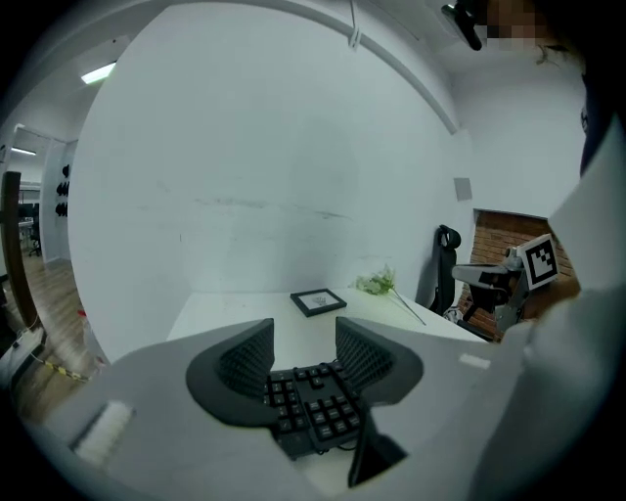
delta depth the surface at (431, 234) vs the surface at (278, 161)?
The gap is 448 mm.
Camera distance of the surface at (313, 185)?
I'd estimate 468 mm.
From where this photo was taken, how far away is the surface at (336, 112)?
Roughly 440 mm from the viewpoint.
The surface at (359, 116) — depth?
It's roughly 479 mm from the lens.
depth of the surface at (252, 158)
It's 378 mm away.
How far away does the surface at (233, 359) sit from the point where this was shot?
That's 65 mm.
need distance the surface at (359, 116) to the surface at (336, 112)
It's about 114 mm.
